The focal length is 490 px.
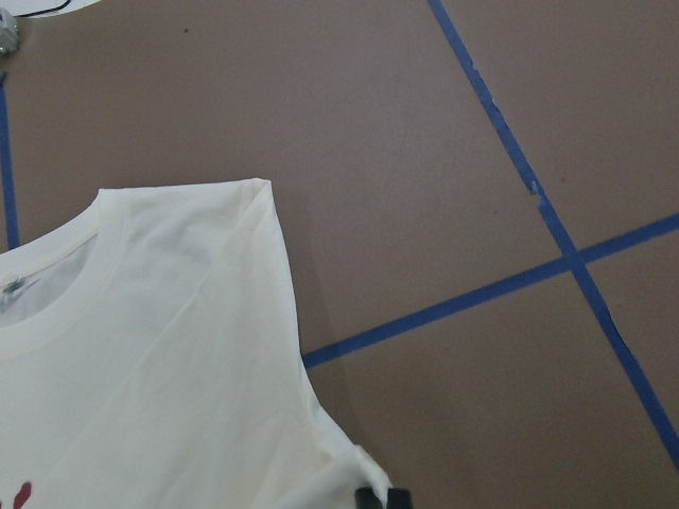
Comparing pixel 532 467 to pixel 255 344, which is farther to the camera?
pixel 255 344

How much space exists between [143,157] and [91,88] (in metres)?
0.098

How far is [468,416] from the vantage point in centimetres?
31.1

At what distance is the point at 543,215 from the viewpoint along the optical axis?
13.68 inches

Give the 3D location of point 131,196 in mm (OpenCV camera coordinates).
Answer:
(-171, -46, 399)

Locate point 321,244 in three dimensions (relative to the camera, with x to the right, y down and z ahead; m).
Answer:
(-0.014, -0.006, 0.364)

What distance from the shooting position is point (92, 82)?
449 millimetres

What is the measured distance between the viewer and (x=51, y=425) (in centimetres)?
34.5

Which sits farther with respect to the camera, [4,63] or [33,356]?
[4,63]

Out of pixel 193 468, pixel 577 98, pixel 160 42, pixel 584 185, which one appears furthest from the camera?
pixel 160 42

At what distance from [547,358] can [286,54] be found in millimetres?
321

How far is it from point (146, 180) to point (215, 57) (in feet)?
0.422

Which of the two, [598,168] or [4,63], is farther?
[4,63]

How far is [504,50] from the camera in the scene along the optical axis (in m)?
0.397

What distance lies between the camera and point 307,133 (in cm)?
39.8

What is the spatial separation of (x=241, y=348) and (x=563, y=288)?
0.223 meters

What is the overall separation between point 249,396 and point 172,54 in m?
0.314

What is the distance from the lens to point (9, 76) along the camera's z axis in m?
0.466

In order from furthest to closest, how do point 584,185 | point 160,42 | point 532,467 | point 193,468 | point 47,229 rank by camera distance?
point 160,42 > point 47,229 > point 584,185 > point 193,468 > point 532,467

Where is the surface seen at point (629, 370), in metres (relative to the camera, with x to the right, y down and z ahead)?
(0.181, 0.074, 0.308)

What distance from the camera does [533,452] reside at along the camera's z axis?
300 millimetres

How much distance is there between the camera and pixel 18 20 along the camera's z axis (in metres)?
0.484

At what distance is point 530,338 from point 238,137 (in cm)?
27.3
